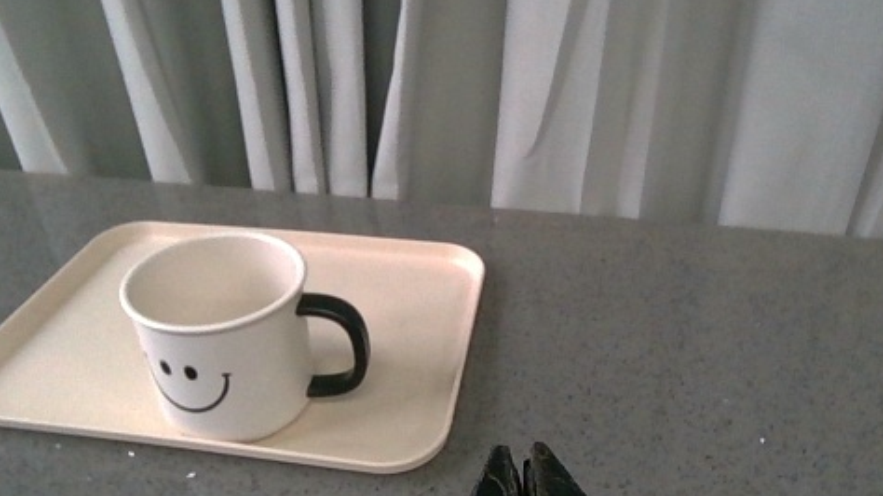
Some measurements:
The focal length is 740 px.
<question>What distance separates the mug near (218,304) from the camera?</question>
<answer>Around 44.0 cm</answer>
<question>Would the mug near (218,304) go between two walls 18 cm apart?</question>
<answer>Yep</answer>
